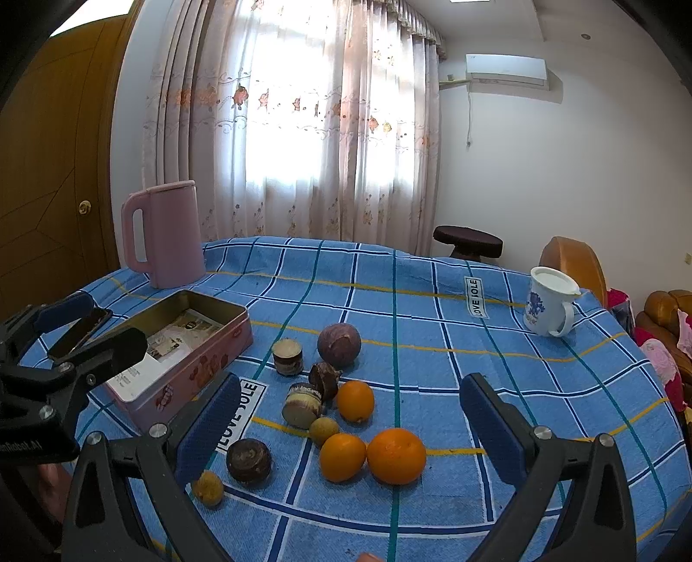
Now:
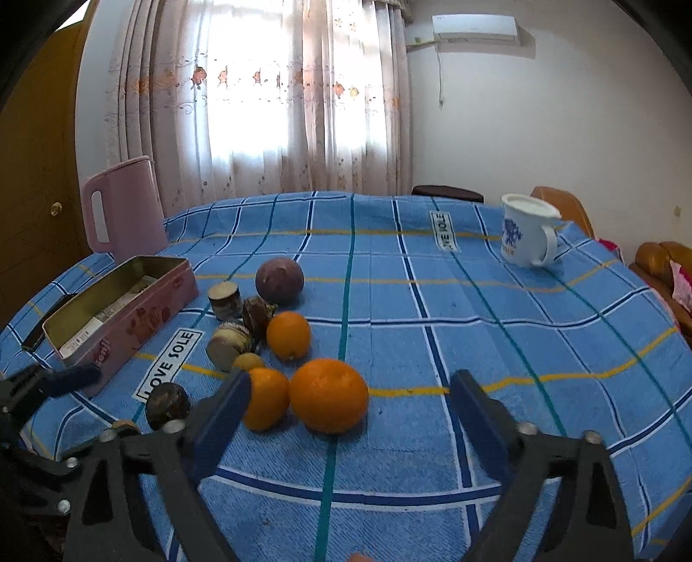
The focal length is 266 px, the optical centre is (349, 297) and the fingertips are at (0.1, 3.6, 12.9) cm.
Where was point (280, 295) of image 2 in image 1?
[343, 361]
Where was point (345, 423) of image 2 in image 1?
[410, 478]
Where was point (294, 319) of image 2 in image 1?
[360, 387]
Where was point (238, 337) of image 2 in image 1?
[313, 401]
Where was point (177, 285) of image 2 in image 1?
[237, 335]
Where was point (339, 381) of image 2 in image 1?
[408, 448]
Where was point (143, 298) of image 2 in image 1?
[207, 346]
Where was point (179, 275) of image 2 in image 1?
[239, 325]
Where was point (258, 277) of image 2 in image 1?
[322, 341]
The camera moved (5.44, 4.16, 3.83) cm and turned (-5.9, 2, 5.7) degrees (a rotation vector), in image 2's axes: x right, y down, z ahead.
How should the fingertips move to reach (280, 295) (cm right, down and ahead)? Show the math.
Same point in image 1: (343, 361)
Lens distortion: small
Corrected for the turn = (343, 361) rotated by (5.9, -2, -5.7) degrees = (339, 333)
Shift in x = 339 - 280 = 59 px
Pixels from centre = 339 - 349 = -10 px
Depth = (focal length * move right - pixels from centre * move ahead) / shift = (266 * 5.44 - (-10) * 3.83) / 59 = (1447.04 - (-38.3)) / 59 = 1485.34 / 59 = 25.2 cm
Right of the camera: about -6.7 cm
Down from the camera: about -0.3 cm
Offset = (right, down, depth) - fingertips = (-6.7, -0.3, 25.2) - (0.1, 3.6, 12.9) = (-6.8, -3.9, 12.3) cm
Would closing now pinch that exact spot? no
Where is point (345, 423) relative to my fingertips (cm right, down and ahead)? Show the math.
Same point in image 1: (410, 478)
Lens distortion: too large to triangulate
Depth: about 13.7 cm
Right of the camera: about -0.2 cm
Down from the camera: about 7.0 cm
Offset = (right, down, depth) - fingertips = (-0.2, 7.0, 13.7) - (0.1, 3.6, 12.9) = (-0.3, 3.4, 0.8) cm
Would closing now pinch that exact spot? no
